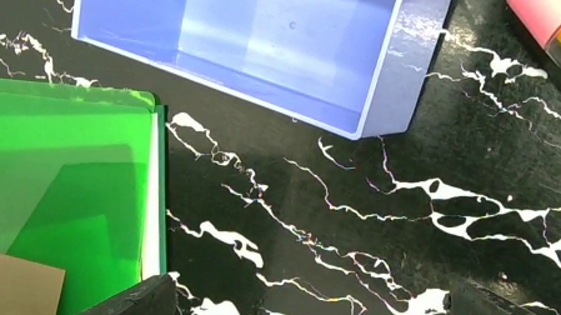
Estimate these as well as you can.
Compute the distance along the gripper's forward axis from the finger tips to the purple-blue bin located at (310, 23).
17.7 cm along the approach axis.
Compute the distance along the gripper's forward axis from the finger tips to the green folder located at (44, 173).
19.3 cm along the approach axis.
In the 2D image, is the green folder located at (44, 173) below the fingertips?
No.
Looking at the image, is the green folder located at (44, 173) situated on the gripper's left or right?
The answer is left.
